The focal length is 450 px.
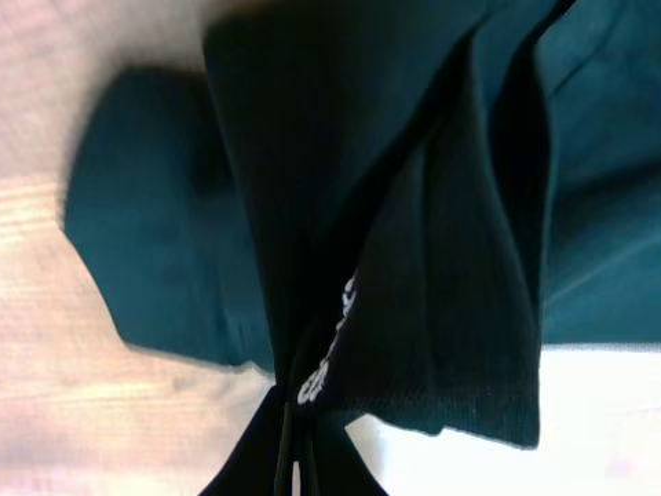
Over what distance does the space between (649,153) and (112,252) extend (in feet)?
0.855

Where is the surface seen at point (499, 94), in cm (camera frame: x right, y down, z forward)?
(6.7, -6.1, 18.2)

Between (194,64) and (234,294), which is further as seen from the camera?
(234,294)

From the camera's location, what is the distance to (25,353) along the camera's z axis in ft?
0.997

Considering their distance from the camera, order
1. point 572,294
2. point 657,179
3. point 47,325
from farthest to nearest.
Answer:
point 47,325
point 572,294
point 657,179

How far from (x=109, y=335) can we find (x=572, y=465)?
33.1cm

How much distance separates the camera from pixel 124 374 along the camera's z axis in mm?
308

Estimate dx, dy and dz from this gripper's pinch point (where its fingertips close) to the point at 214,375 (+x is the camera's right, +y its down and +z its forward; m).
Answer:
(-0.071, 0.053, 0.204)

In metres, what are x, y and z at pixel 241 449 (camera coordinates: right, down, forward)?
(-0.013, 0.030, 0.065)

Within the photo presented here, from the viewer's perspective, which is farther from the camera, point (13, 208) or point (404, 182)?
point (13, 208)

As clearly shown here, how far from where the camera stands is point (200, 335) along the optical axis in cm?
26.9

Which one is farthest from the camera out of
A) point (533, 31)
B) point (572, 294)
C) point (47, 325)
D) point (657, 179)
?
point (47, 325)

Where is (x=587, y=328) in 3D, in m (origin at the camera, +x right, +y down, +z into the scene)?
(0.136, 0.043, 0.247)

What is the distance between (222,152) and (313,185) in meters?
0.045

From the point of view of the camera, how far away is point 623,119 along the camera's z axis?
0.623 feet

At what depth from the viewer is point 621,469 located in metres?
0.321

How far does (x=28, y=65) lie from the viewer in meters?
0.186

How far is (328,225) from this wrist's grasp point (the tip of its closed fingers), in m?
0.123

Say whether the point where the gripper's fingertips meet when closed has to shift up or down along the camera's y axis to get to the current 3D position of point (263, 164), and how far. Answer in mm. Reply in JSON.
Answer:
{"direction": "up", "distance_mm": 71}

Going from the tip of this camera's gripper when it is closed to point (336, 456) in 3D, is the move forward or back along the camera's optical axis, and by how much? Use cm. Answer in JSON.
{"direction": "back", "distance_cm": 3.1}

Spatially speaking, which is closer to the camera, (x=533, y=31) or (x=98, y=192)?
(x=533, y=31)

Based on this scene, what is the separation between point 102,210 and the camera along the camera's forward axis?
0.718 feet

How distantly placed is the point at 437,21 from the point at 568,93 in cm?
6.2

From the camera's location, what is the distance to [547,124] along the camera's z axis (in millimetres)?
186

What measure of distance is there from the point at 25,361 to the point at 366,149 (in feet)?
0.963

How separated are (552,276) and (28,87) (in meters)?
0.255

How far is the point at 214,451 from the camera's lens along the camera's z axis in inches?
14.00
